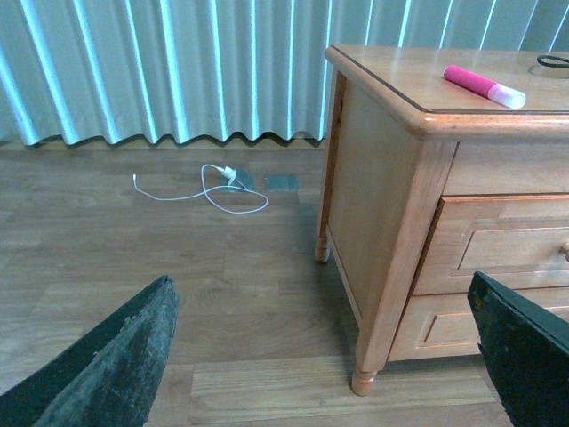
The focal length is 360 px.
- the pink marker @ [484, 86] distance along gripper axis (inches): 11.9
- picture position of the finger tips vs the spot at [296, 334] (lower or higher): higher
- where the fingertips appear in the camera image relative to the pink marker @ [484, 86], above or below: below
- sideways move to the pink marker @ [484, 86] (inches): right: 7.8
